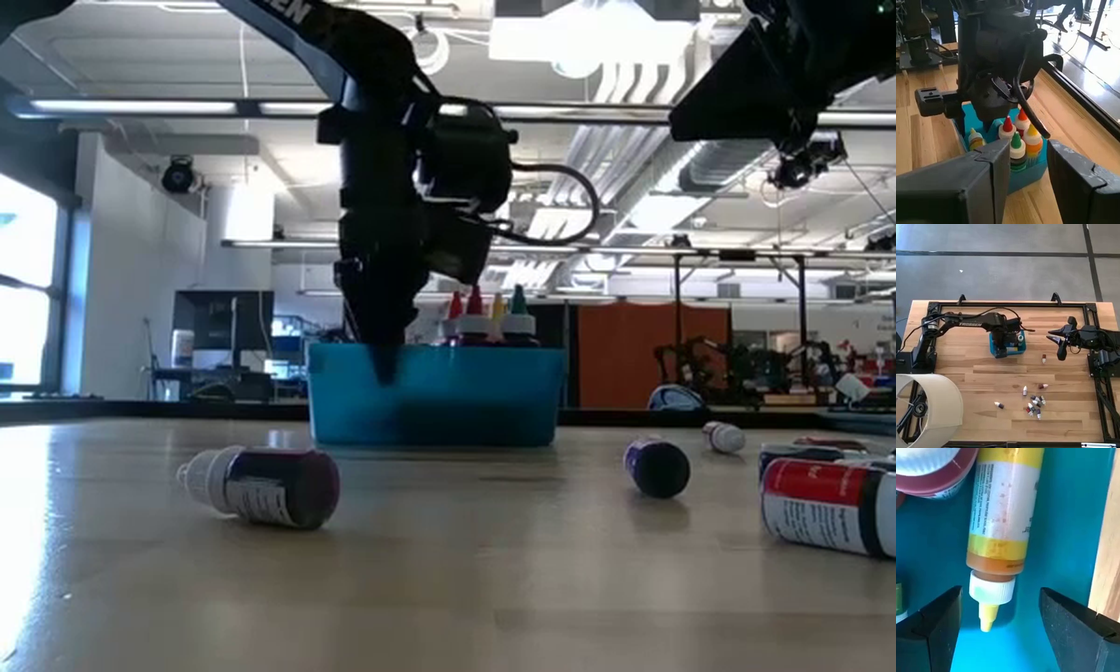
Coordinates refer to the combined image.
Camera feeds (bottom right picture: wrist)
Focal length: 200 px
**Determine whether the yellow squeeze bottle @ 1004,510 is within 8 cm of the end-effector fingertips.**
Yes

